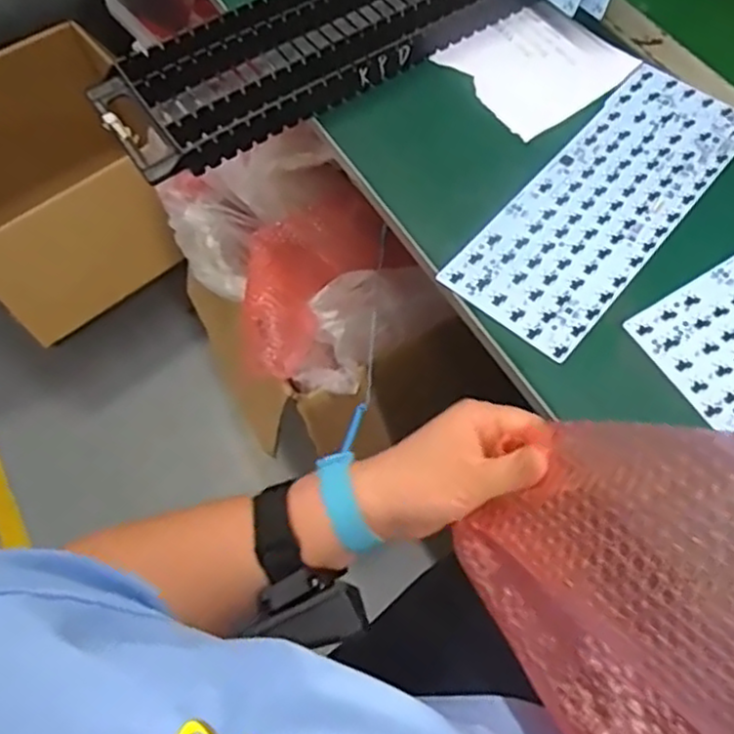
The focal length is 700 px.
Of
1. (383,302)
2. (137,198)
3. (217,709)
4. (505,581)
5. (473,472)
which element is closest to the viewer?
(217,709)

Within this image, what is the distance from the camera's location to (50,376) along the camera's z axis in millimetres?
1389

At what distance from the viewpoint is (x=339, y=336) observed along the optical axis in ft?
2.99

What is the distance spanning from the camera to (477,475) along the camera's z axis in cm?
40.5

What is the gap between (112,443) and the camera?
1432 millimetres

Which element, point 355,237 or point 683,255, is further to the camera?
point 355,237

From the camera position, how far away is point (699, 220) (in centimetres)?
54.3

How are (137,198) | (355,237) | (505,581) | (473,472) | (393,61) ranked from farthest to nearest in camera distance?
(137,198) → (355,237) → (393,61) → (505,581) → (473,472)

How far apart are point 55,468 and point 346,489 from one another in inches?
45.02

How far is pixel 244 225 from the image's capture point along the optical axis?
1090mm

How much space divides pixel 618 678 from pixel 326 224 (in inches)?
30.05

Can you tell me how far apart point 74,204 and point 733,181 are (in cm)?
106.0

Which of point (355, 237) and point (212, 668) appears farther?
point (355, 237)

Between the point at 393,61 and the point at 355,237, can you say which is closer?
the point at 393,61

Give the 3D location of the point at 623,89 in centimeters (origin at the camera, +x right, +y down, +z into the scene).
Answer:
(23.6, -25.6, 61.3)

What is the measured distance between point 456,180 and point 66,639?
45.8 centimetres

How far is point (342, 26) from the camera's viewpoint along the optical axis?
2.261 feet

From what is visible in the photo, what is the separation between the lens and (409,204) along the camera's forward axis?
0.58 m

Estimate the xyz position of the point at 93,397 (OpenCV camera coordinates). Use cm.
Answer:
(-50.9, 5.4, 141.1)

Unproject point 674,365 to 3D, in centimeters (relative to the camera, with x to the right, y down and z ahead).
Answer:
(22.5, -0.1, 49.0)

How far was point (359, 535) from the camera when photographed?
444mm

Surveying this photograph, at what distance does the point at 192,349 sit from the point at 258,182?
493 mm

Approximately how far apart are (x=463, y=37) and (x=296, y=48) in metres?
0.16
